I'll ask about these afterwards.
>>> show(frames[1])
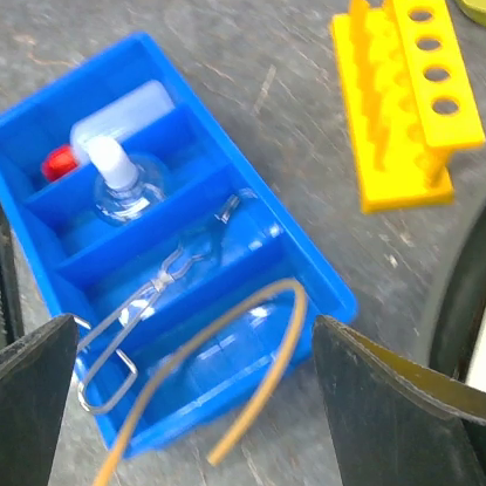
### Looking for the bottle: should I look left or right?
Left

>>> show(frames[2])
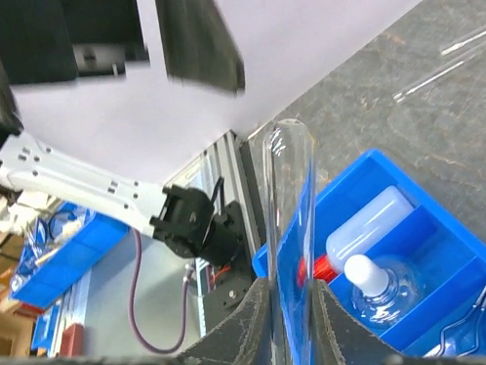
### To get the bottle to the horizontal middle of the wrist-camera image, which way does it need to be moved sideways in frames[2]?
Left

